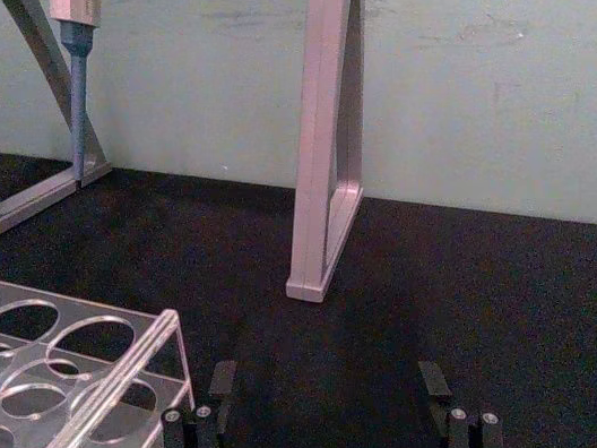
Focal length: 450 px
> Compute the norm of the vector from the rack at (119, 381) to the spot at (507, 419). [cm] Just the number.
18.3
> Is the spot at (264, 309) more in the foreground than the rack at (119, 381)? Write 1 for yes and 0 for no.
0
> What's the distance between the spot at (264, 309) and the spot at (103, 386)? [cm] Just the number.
15.4
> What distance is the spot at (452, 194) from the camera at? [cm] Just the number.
42.1
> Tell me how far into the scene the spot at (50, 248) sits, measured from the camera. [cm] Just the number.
35.7
